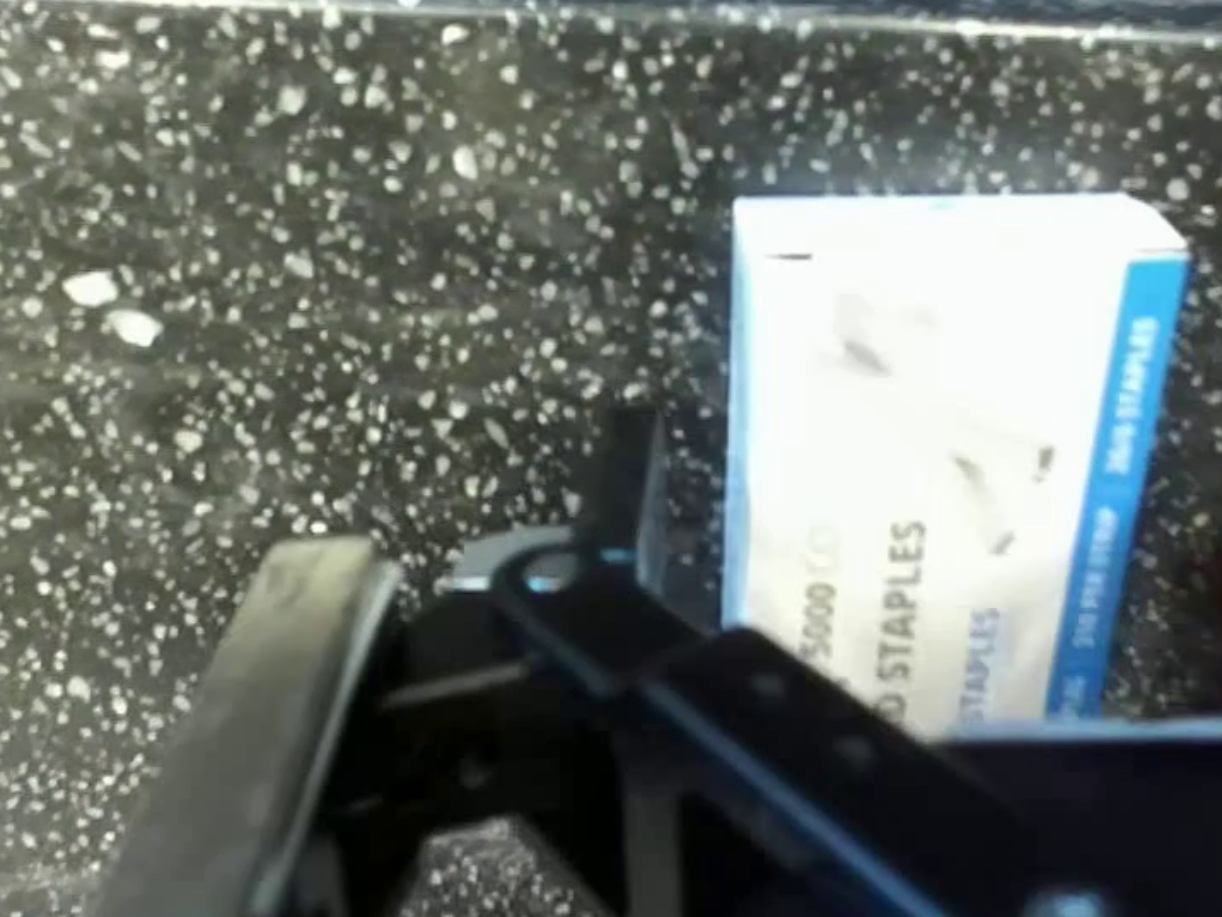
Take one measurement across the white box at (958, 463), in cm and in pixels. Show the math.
Actual size ~ 5.7 cm
Edge pixels: (730, 456), (1146, 469)
Size in pixels = sqrt((1146 - 730)**2 + (469 - 456)**2) = 416 px
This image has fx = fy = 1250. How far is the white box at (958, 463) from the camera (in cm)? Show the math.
Depth = focal length * actual size / size in pixels = 1250 * 5.7 / 416 = 17.1 cm
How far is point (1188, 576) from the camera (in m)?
0.203
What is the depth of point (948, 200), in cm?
16.9
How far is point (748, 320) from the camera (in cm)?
15.7
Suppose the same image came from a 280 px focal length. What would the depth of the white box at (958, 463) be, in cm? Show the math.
Depth = focal length * actual size / size in pixels = 280 * 5.7 / 416 = 3.8 cm
